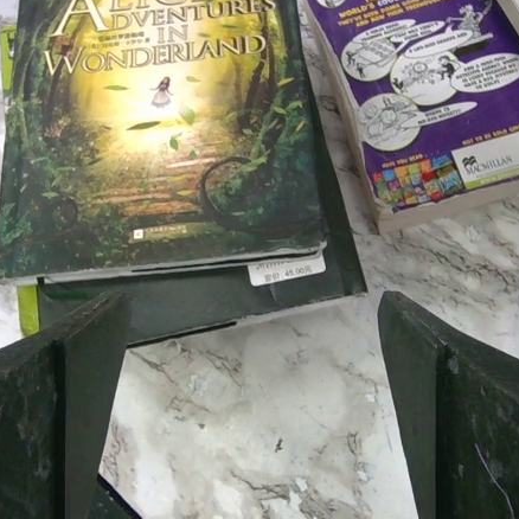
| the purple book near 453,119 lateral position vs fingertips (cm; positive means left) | -12.5 |
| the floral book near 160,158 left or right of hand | left |
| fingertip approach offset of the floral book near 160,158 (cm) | 10.3 |
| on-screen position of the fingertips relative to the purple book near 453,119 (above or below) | below |
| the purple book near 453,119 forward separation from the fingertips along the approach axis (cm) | 18.8 |
